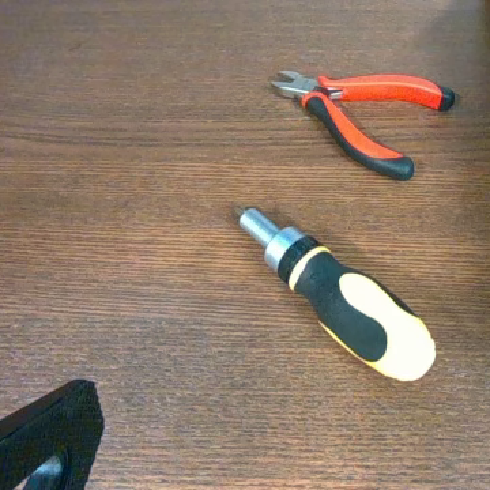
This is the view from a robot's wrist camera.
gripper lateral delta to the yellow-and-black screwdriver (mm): 23 right
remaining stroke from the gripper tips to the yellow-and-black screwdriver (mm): 72
